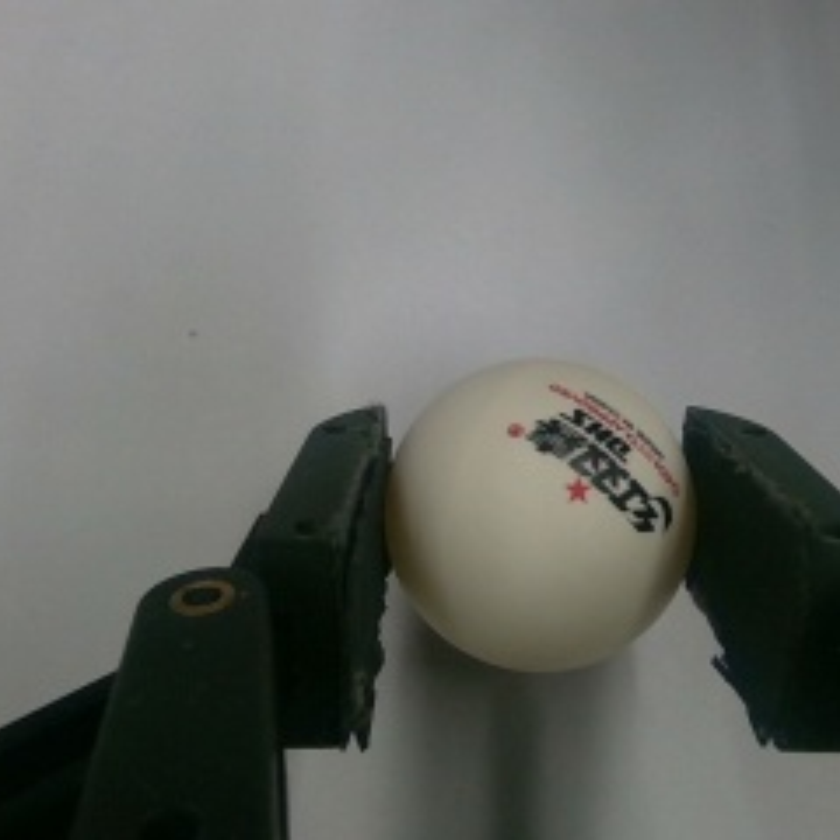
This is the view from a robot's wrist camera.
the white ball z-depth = 0.071 meters.
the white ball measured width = 0.032 meters.
